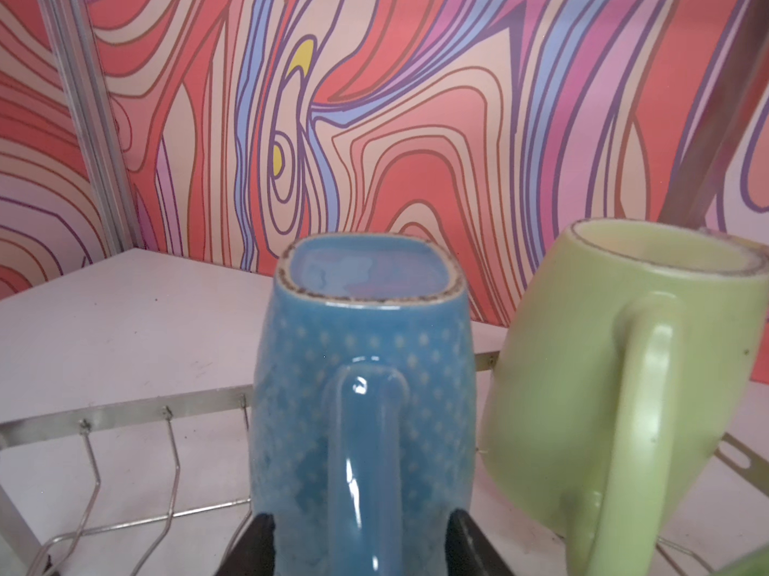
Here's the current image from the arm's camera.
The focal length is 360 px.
**Which way to the pale-green mug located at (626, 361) from the tool tip, left or right?**
Right

**Approach-axis distance from fingertips to the pale-green mug, please. No need to be exact.**
3 cm

